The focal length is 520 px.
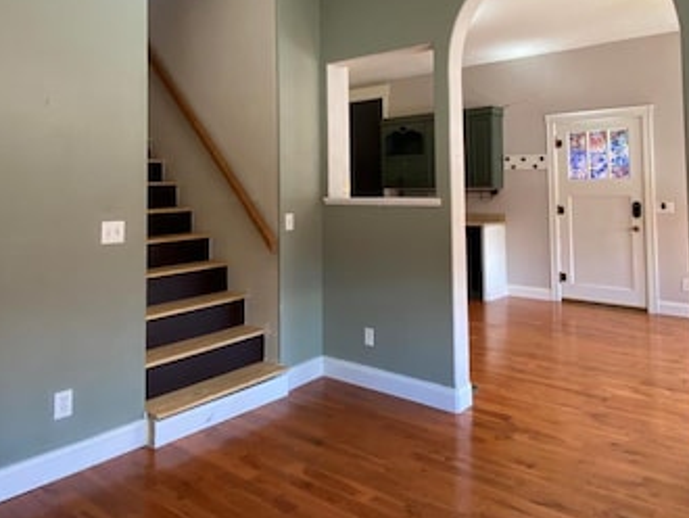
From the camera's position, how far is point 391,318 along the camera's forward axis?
3492mm

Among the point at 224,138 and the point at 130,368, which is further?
the point at 224,138

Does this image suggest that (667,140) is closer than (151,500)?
No

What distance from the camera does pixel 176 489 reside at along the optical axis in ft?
8.52

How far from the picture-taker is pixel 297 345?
148 inches

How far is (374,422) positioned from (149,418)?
1211 millimetres

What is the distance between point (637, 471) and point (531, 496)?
0.57 m

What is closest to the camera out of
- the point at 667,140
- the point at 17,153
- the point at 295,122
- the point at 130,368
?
the point at 17,153

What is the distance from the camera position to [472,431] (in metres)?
3.01

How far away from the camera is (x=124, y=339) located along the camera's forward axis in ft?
9.54

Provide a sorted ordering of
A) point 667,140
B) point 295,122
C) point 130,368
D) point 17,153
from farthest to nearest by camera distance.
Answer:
point 667,140
point 295,122
point 130,368
point 17,153

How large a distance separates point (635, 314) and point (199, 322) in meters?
4.21

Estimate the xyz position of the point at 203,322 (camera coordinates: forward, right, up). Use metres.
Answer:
(3.63, -0.91, -0.37)

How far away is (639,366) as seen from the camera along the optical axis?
3.83 metres

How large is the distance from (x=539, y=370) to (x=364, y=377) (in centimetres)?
127

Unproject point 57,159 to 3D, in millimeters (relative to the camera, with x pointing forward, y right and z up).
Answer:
(2534, -1357, 501)

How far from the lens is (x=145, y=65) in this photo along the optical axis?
9.05 feet

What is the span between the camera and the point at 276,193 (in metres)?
3.51

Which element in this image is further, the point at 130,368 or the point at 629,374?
the point at 629,374

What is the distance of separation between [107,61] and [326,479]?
2309mm

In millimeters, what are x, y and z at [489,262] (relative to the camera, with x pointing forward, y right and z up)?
(5967, 1682, 22)

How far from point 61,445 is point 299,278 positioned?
1.59m

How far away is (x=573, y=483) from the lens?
2469 mm
